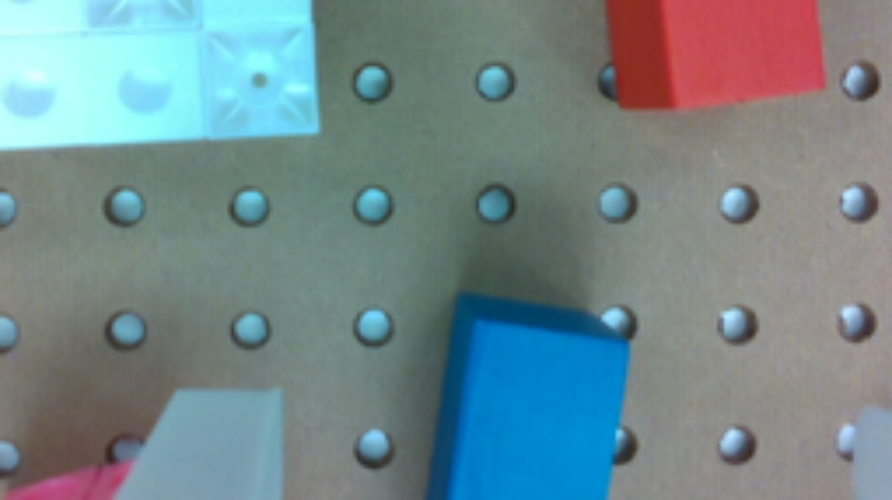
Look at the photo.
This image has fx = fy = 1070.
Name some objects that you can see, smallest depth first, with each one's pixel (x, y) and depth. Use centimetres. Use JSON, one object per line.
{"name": "white plastic block", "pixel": [141, 89], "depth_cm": 18.0}
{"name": "white plastic block", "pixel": [257, 78], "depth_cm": 18.2}

